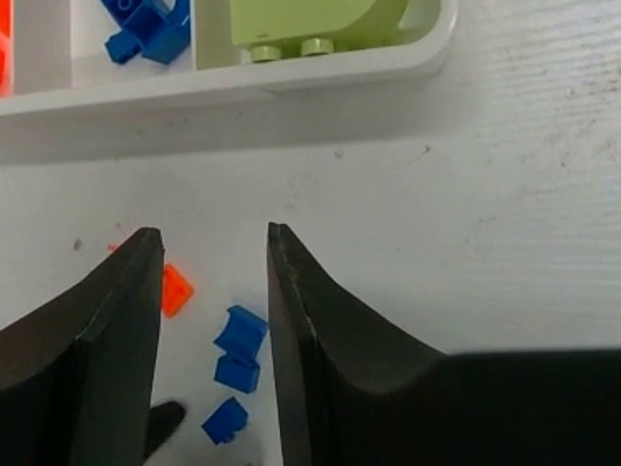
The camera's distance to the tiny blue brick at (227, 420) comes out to 25.4 cm.
